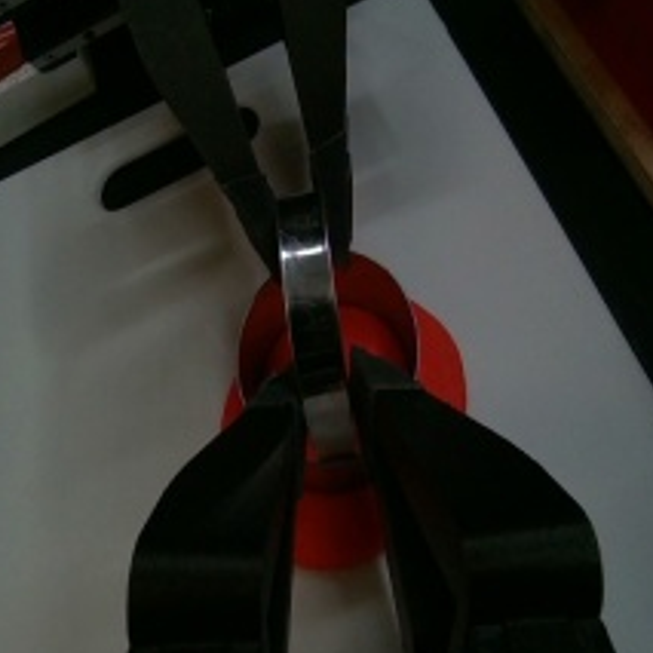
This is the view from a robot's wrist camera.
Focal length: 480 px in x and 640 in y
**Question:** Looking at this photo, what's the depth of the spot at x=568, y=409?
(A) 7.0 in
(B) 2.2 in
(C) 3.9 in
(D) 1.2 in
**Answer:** (A) 7.0 in

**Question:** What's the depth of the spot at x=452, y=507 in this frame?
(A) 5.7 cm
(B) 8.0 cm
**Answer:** (B) 8.0 cm

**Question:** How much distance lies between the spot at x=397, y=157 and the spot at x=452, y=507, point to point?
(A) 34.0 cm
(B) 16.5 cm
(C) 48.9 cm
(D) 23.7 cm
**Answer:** (B) 16.5 cm

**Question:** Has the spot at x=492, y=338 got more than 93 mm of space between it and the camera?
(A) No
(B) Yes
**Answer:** (B) Yes

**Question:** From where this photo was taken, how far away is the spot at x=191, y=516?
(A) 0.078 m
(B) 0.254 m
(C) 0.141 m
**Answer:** (A) 0.078 m

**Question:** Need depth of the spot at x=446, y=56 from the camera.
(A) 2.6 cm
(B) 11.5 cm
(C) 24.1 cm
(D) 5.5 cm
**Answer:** (C) 24.1 cm

